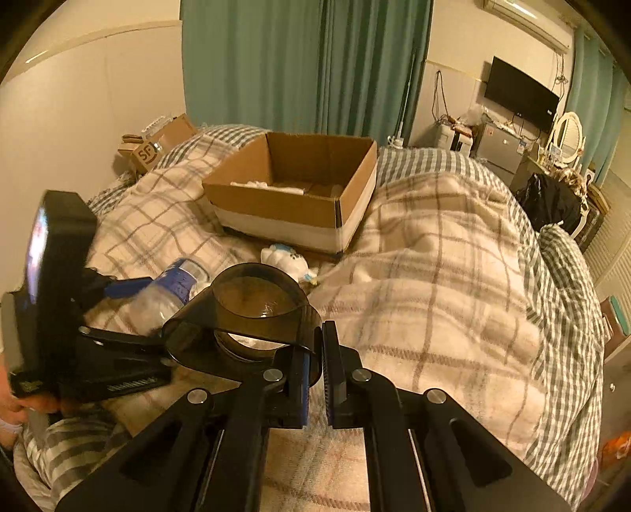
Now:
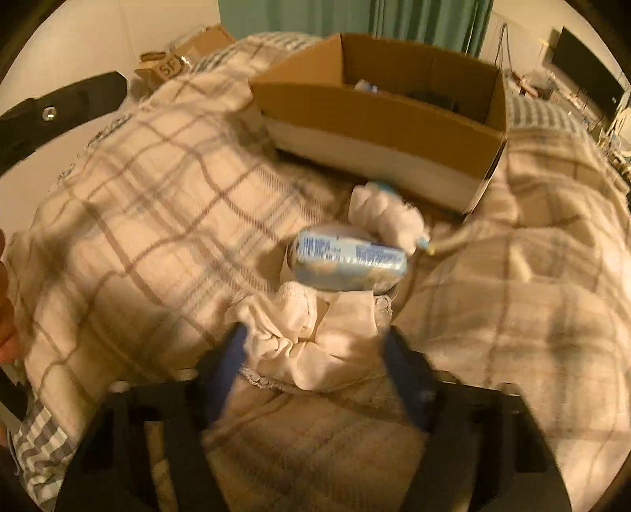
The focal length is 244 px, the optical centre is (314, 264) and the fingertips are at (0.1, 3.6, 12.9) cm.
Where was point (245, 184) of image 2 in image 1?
[201, 251]
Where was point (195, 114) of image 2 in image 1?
[169, 203]
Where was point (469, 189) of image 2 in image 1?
[332, 237]
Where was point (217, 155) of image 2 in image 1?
[184, 233]
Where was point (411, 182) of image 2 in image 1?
[300, 240]
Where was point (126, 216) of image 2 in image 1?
[133, 266]
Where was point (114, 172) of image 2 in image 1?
[122, 239]
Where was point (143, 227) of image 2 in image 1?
[144, 273]
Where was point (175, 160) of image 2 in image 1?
[159, 235]
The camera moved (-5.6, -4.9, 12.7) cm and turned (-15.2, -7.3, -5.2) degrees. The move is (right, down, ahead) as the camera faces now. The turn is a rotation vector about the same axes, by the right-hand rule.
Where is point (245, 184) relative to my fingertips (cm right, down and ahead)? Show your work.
In image 1: (201, 251)
Lens distortion: small
Without the rotation = (201, 251) rotated by (15.2, 7.3, 5.2) degrees = (236, 177)
Disparity in x = 236 − 245 = -9 px, too small to triangulate
Depth ≈ 20.0 cm
Right of the camera ≈ -6.1 cm
Down from the camera ≈ -7.0 cm
From the fingertips = (right, down, depth) − fingertips = (-6.1, -7.0, 20.0) − (0.1, 3.6, 12.9) = (-6.2, -10.6, 7.1) cm
Between the fingers? no
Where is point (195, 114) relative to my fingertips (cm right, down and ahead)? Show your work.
In image 1: (169, 203)
Lens distortion: too large to triangulate
Depth ≈ 20.2 cm
Right of the camera ≈ -12.8 cm
Down from the camera ≈ -16.1 cm
From the fingertips = (right, down, depth) − fingertips = (-12.8, -16.1, 20.2) − (0.1, 3.6, 12.9) = (-12.9, -19.7, 7.3) cm
Between the fingers? no
